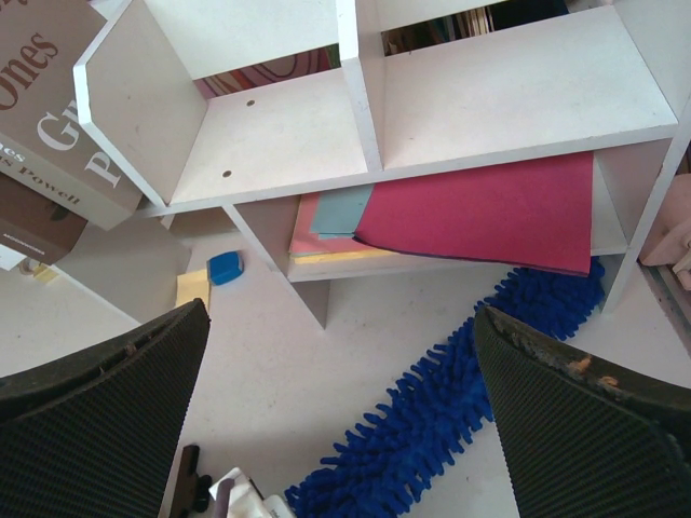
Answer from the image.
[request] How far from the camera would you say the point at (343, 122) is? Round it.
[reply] 35 centimetres
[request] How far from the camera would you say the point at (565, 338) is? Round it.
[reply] 43 centimetres
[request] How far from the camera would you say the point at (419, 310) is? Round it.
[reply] 51 centimetres
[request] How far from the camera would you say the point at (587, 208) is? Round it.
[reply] 37 centimetres
